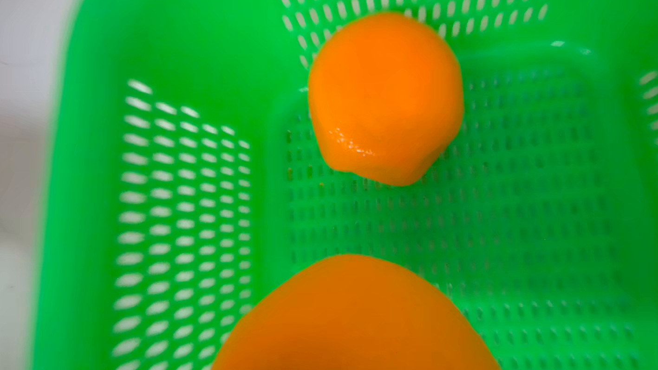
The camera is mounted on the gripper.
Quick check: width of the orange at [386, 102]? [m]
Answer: Best guess: 0.072 m.
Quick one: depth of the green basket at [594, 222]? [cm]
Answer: Its depth is about 15.8 cm.
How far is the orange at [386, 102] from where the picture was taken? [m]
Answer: Close to 0.134 m.
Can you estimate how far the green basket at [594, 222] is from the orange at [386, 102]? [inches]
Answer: Around 4.8 in.
